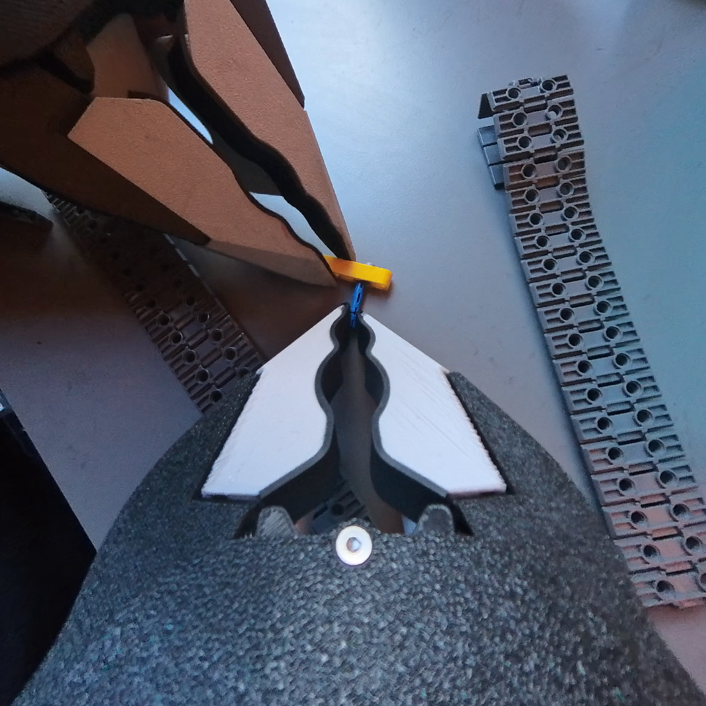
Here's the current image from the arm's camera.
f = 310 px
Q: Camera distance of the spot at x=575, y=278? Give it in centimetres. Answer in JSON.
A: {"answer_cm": 14.2}
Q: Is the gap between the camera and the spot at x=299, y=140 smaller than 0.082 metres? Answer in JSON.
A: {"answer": false}
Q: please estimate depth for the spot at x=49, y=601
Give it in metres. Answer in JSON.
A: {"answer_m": 0.162}
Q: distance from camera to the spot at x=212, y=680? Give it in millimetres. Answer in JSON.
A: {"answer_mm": 40}
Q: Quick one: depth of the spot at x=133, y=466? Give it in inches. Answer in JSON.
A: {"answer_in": 6.0}
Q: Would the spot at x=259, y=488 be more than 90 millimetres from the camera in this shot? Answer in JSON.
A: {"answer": false}
